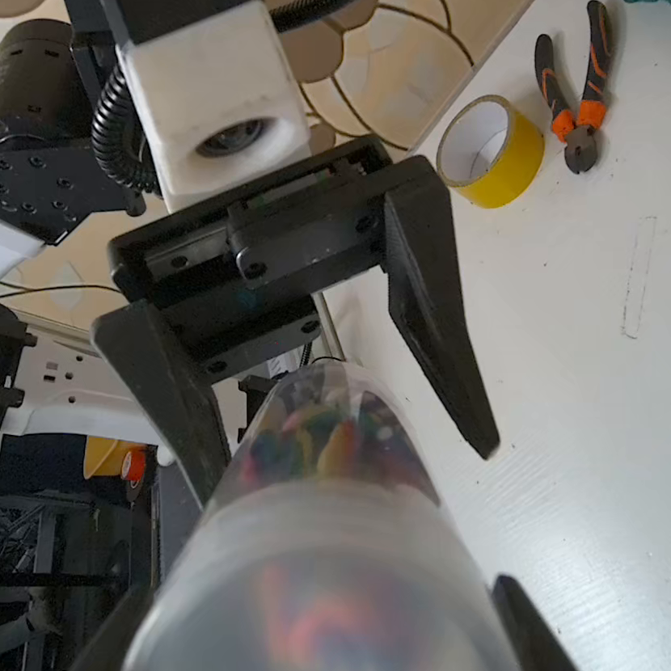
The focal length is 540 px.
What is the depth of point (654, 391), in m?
0.373
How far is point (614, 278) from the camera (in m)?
0.417
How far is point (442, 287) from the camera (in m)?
0.160
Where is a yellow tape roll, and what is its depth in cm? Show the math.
Location: (491, 141)
Edge pixels: (450, 123), (530, 182)
Size in the image = sqrt((530 - 450)^2 + (182 - 123)^2) = 99 px
Actual size ≈ 10.0 cm
Depth = focal length * actual size / size in the image = 540 * 10.0 / 99 = 54.5 cm
